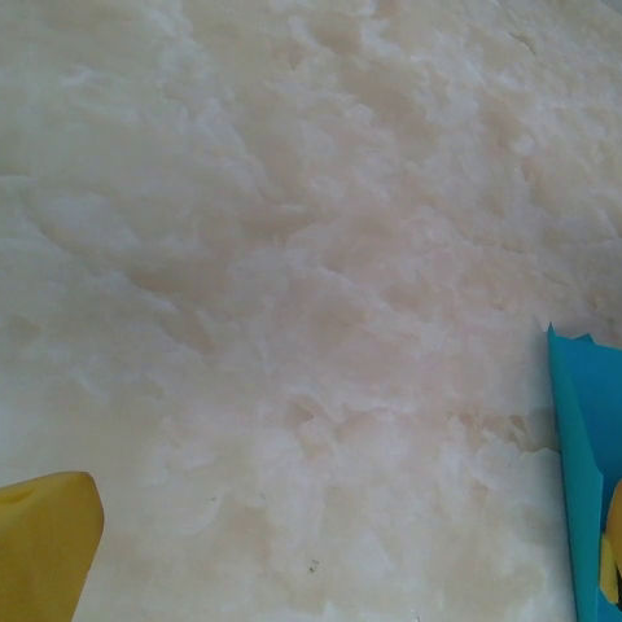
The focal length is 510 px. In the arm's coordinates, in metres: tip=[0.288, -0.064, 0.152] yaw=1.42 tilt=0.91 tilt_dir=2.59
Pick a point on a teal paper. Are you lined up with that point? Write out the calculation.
Teal paper: pixel (616, 395)
Going straight down, the gripper lands at: (199, 501)
Gap right in the picture ≈ 0.236 m
Gap up in the picture ≈ 0.062 m
Picture right, in the arm's axes = (cos(yaw), sin(yaw)) = (cos(1.42), sin(1.42)) = (0.150, 0.989)
Picture up, in the arm's axes = (-sin(yaw), cos(yaw)) = (-0.989, 0.150)
Move = gap right × picture right + gap up × picture up = 0.236 × (0.150, 0.989) + 0.062 × (-0.989, 0.150) = (-0.026, 0.243) m
New position = tip + move = (0.288, -0.064) + (-0.026, 0.243) = (0.262, 0.179) m
Length of the move = √((-0.026)² + 0.243²) = 0.244 m
Lined up (within 0.02 m)? 0.244 ≥ 0.02, so no
